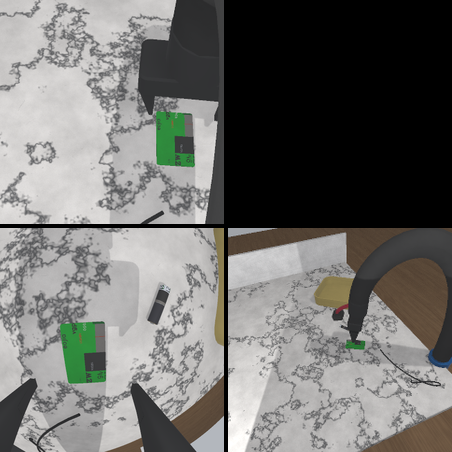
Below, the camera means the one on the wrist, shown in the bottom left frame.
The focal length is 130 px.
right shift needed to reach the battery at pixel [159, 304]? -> Yes.
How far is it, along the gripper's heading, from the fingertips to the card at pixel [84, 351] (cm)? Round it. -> Approximately 7 cm.
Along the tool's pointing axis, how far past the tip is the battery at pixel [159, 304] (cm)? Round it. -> Approximately 6 cm.
